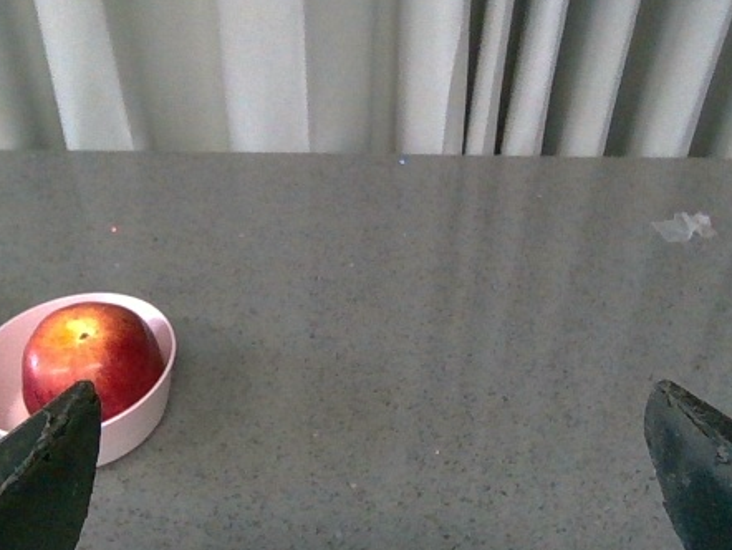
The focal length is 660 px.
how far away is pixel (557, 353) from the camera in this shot about 46.5 cm
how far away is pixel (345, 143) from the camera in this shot about 72.2 cm
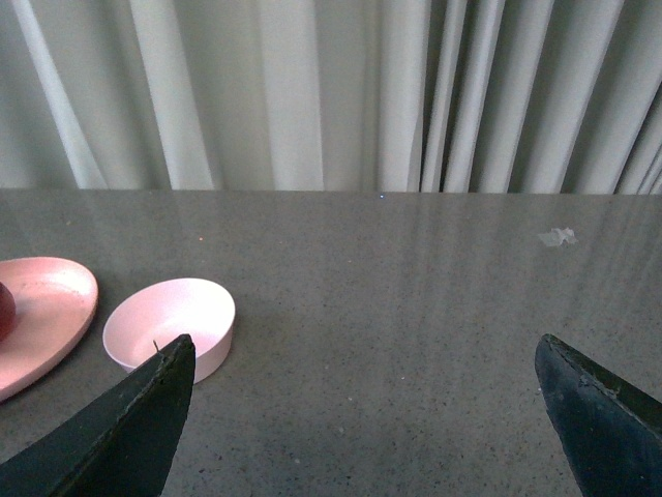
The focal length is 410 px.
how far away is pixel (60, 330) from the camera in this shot about 43.1 cm
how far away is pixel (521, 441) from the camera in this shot about 32.6 cm
